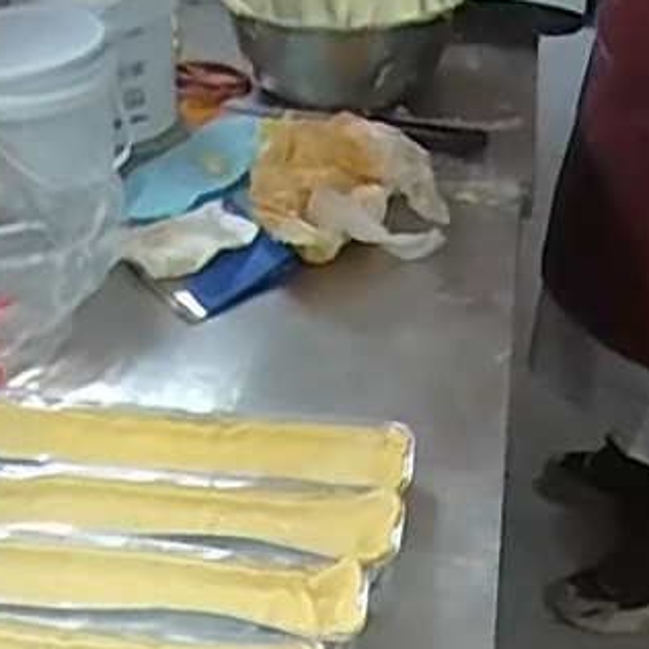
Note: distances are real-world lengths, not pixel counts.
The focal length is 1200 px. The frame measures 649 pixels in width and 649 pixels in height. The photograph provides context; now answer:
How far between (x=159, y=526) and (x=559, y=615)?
3.569 feet

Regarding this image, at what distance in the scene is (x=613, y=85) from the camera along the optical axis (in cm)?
139.4

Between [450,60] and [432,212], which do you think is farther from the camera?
[450,60]

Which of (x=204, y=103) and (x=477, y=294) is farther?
(x=204, y=103)

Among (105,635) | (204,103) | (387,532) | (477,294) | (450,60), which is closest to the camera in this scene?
(105,635)

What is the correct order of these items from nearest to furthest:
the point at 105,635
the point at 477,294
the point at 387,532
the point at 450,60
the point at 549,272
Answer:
1. the point at 105,635
2. the point at 387,532
3. the point at 477,294
4. the point at 450,60
5. the point at 549,272

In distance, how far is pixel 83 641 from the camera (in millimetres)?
703

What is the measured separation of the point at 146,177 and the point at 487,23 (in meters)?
0.510

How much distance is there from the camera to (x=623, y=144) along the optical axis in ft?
4.748

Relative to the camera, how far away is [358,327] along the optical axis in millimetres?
1074

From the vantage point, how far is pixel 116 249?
3.490 feet

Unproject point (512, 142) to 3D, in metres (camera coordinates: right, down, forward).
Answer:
(0.198, -0.191, 1.277)

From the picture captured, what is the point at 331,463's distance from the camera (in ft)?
2.791

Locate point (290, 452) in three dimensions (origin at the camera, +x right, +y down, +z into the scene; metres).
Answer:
(-0.024, 0.092, 0.858)

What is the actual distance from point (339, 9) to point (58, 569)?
885mm

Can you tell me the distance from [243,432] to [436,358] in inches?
8.28

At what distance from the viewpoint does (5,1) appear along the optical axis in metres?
1.206

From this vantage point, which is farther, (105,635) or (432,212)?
(432,212)

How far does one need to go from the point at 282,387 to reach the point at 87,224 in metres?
0.226

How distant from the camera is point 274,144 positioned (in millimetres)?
1181

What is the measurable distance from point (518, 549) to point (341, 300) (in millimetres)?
970

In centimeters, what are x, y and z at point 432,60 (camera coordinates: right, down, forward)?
(11.7, -28.5, 132.1)

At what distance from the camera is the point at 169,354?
1.023m
